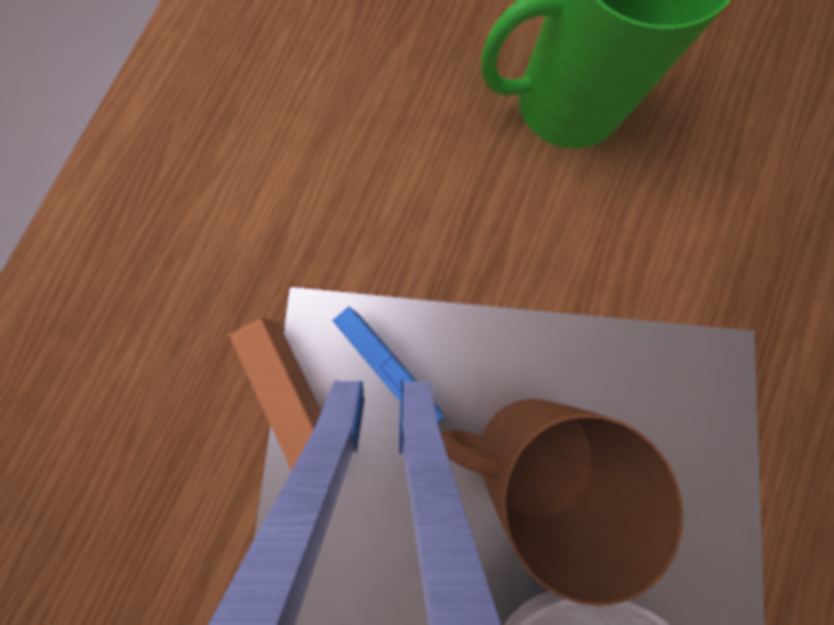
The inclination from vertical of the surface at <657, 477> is 0°.
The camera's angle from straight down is 7°.
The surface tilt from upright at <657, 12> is 0°.
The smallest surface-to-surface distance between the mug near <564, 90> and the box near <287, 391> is 21.2 centimetres.
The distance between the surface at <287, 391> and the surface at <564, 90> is 25.5 centimetres.
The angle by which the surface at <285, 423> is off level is 0°.
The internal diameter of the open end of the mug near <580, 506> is 7.8 centimetres.
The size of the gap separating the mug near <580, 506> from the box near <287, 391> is 6.7 centimetres.
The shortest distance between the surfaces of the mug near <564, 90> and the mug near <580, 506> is 18.5 centimetres.
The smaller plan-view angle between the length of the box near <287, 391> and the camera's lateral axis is 62°.
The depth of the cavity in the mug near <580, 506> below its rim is 7.3 centimetres.
